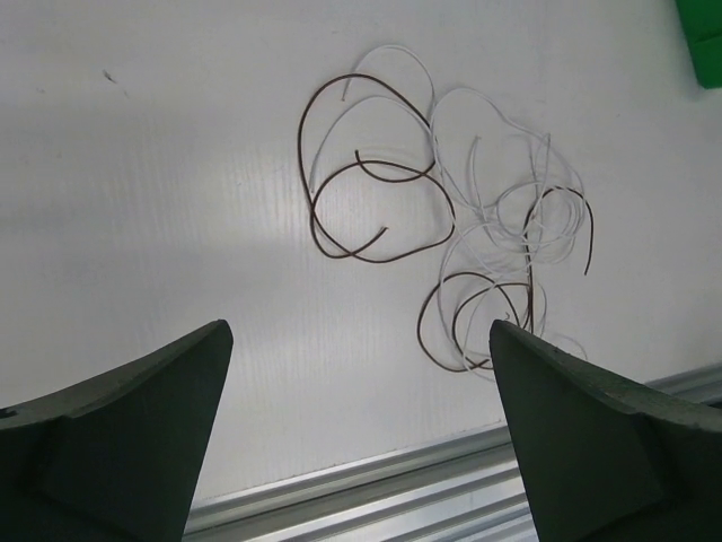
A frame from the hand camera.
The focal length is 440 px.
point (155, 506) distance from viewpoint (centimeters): 9.6
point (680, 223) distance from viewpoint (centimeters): 42.7
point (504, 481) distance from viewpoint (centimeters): 40.0
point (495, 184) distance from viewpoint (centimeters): 34.1
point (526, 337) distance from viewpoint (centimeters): 12.3
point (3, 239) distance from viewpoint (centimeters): 23.4
